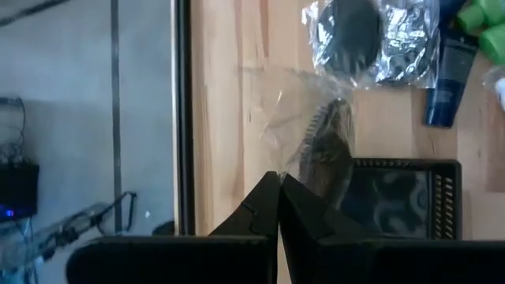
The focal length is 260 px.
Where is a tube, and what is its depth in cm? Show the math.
Location: (460, 43)
Opposite edges: (440, 126), (461, 32)
Apparent size = √((461 - 440)² + (126 - 32)²) = 96 px
True size ≈ 10.0 cm
Distance = focal length · true size / apparent size = 260 · 10.0 / 96 = 27.1 cm
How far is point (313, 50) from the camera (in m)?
0.345
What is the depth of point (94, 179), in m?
1.926
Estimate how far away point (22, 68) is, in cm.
233.2
